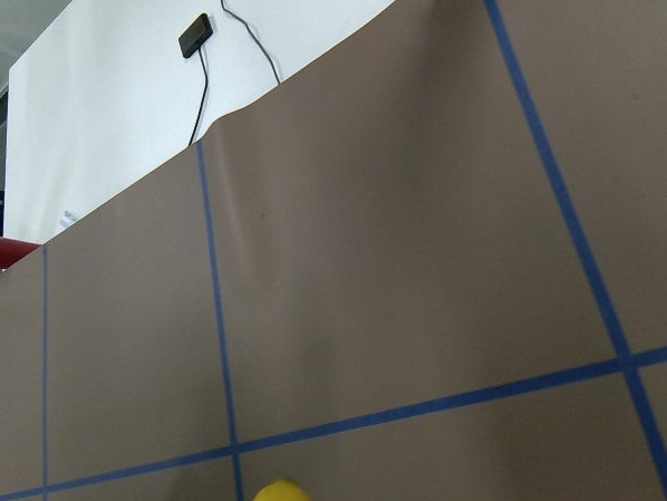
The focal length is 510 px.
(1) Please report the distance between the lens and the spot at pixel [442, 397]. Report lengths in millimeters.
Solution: ~451 millimeters.
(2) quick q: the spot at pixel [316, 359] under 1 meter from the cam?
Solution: Yes.
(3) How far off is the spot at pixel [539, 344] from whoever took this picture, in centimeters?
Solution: ~41.4 centimeters.
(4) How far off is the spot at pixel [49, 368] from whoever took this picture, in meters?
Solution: ~0.821 meters.
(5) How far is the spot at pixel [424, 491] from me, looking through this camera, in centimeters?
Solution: ~44.5 centimeters.
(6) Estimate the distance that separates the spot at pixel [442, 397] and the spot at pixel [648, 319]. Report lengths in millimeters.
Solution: ~172 millimeters.
